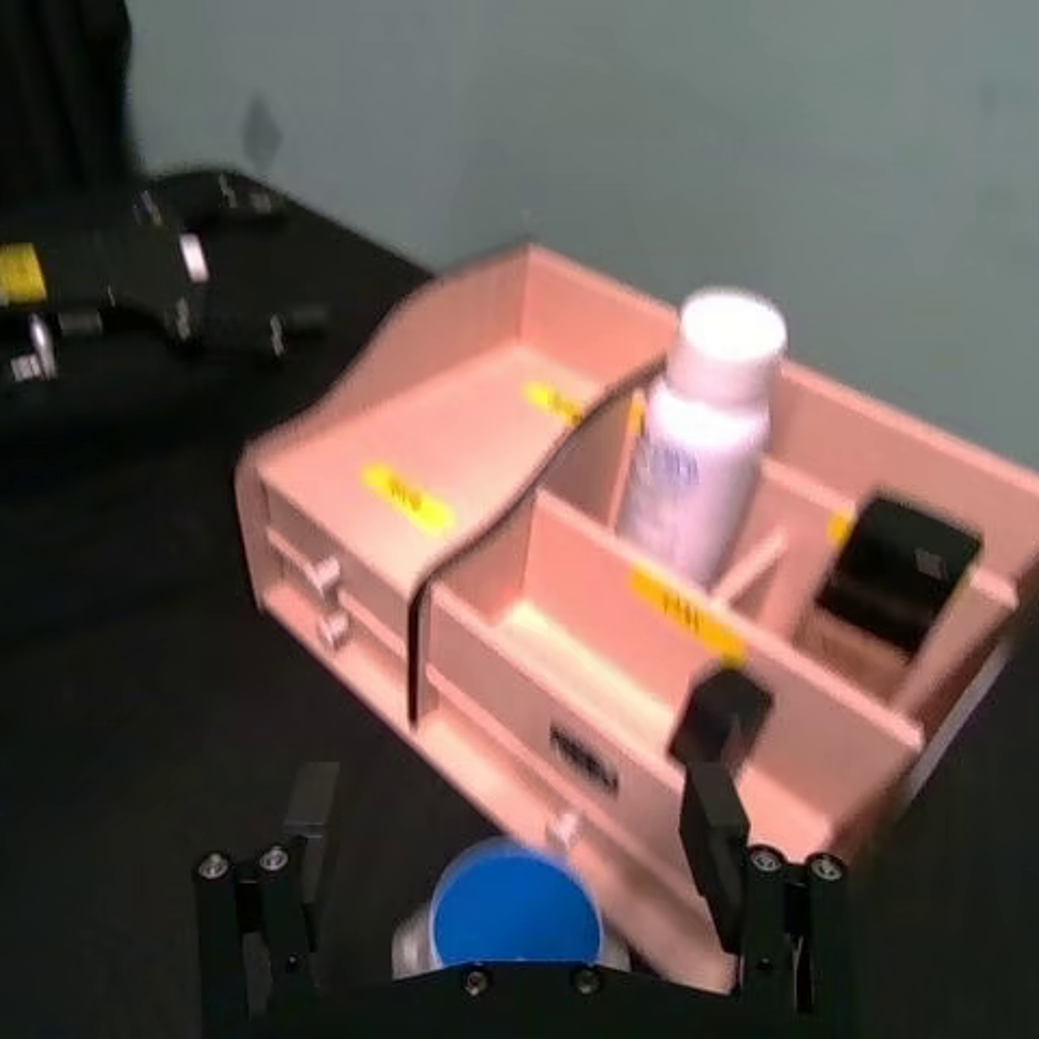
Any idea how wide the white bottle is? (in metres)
0.041 meters

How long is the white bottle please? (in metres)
0.101 meters

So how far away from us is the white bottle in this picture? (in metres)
0.294 meters

